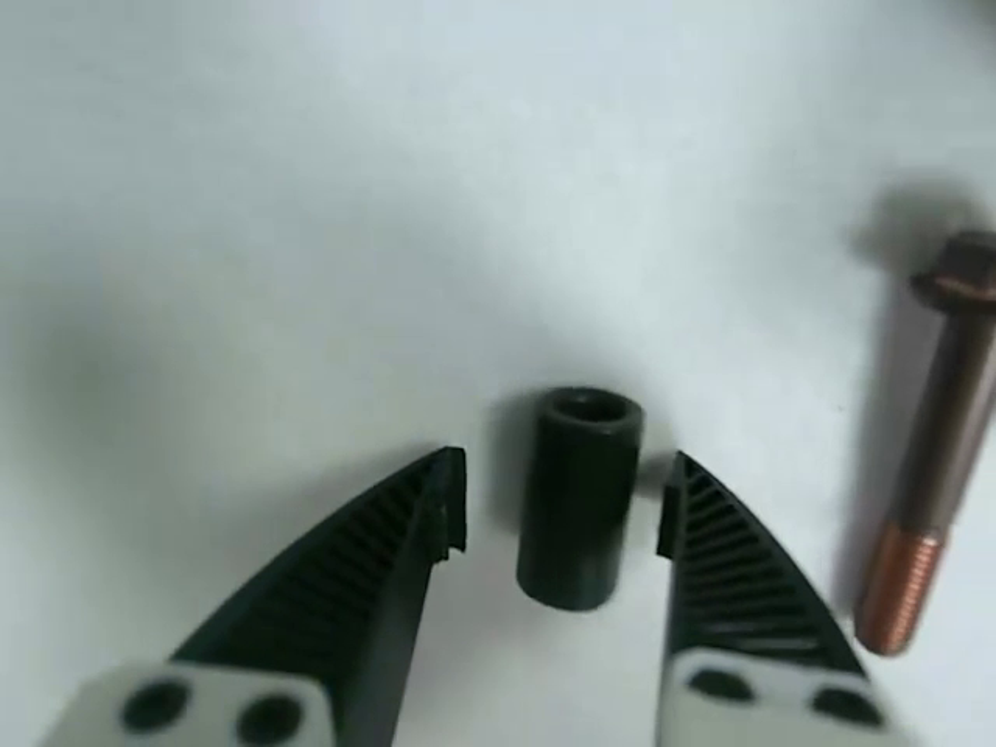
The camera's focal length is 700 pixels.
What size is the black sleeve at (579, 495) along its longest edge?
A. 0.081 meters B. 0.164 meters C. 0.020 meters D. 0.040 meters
D. 0.040 meters
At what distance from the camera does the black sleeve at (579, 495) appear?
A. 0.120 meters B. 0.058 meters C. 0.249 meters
A. 0.120 meters
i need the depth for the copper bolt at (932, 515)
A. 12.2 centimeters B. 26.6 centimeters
A. 12.2 centimeters
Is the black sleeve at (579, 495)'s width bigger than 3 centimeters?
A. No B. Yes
A. No
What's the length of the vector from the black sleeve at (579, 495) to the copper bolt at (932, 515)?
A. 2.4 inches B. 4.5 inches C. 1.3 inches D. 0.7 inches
A. 2.4 inches
